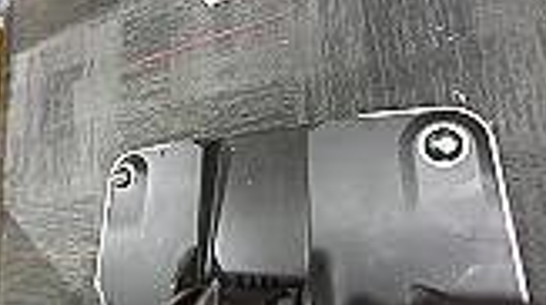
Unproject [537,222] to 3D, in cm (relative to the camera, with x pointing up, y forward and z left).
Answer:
(-12.9, 53.8, -48.3)

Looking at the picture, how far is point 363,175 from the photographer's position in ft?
1.309

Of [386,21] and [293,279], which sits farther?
[386,21]

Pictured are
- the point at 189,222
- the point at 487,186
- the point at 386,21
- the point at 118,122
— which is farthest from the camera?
the point at 118,122

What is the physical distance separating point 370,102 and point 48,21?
52.23 inches

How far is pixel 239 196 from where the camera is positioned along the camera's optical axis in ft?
1.649

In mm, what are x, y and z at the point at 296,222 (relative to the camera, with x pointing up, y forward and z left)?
(-109, 451, -36)

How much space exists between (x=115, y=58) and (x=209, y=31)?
0.389m

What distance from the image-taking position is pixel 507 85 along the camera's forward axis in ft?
1.907

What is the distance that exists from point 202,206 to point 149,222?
0.372ft

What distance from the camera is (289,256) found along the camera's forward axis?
446 mm

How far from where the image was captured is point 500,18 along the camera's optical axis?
0.599 metres

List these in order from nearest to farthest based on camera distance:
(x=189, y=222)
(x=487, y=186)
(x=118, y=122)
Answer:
(x=487, y=186)
(x=189, y=222)
(x=118, y=122)

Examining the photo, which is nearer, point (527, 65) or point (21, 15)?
point (527, 65)

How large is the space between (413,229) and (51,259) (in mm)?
1206

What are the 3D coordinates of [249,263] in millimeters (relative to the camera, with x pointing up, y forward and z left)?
(-179, 469, 38)

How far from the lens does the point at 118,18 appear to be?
1029 millimetres

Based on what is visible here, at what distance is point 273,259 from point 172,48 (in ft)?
2.461

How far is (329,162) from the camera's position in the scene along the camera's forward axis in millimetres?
420

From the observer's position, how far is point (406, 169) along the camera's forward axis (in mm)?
380

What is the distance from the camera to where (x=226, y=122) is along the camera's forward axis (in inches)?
32.14

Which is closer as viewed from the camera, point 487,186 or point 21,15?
point 487,186

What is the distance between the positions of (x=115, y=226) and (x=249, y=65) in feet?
1.699
